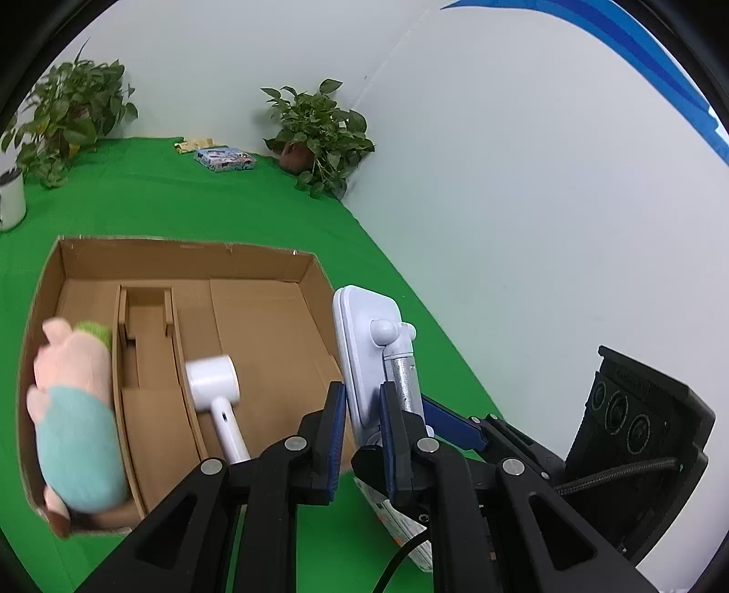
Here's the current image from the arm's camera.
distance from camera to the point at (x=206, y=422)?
27.7cm from the camera.
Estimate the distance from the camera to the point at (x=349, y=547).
The point at (x=349, y=547) sits about 25.8cm away.
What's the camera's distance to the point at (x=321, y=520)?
Roughly 27.1cm.
